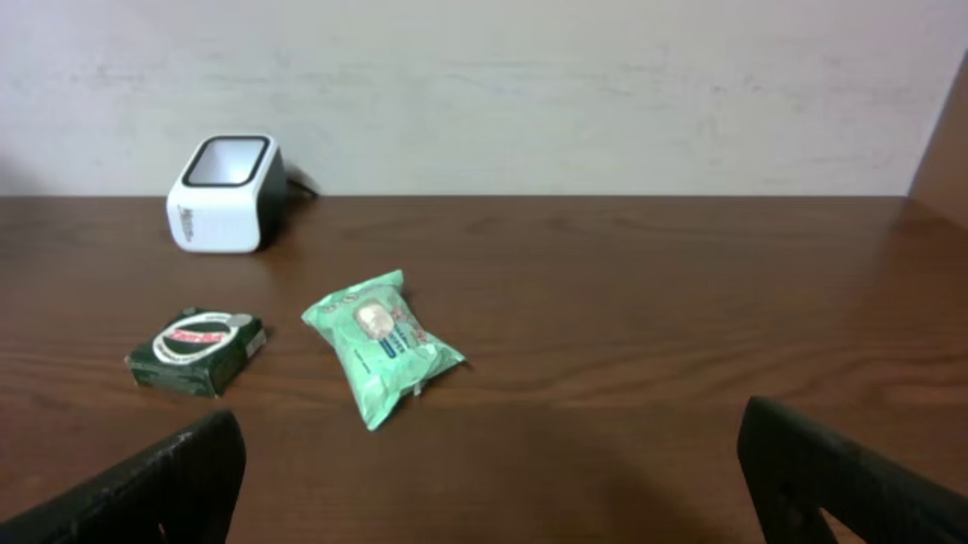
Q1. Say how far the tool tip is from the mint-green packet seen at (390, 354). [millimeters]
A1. about 228 millimeters

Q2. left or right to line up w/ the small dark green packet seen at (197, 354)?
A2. left

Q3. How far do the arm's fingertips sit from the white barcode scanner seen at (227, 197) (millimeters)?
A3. about 448 millimeters

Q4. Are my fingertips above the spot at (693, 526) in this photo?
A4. yes

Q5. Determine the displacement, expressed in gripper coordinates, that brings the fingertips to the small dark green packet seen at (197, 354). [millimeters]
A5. 188 millimeters left, 113 millimeters down, 196 millimeters forward

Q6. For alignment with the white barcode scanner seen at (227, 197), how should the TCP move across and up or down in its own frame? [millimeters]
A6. 240 millimeters left, 57 millimeters down

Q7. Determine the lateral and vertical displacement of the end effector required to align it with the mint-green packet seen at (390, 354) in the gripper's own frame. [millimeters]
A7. 58 millimeters left, 109 millimeters down

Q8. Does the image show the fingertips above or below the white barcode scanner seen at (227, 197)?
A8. below

